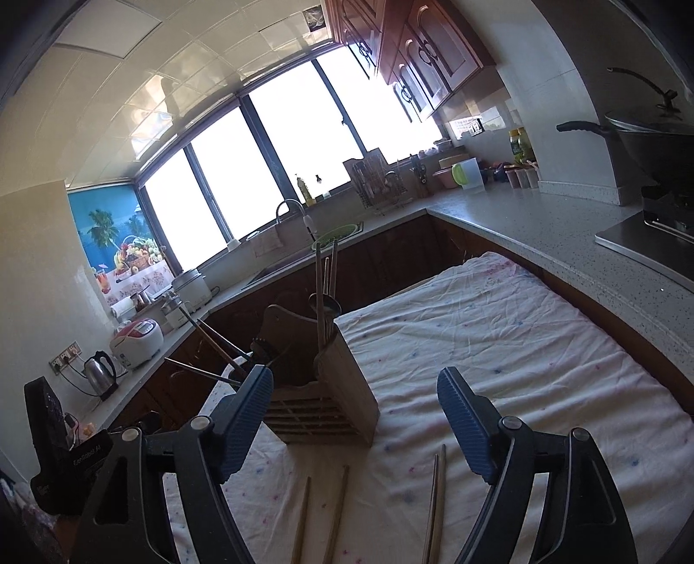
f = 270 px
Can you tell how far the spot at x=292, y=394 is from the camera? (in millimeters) 273
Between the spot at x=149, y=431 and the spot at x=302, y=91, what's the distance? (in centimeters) 230.0
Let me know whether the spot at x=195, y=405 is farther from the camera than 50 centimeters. yes
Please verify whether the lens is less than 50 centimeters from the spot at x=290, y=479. yes
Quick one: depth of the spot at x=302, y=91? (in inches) 64.2
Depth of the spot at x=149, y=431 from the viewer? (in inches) 6.6
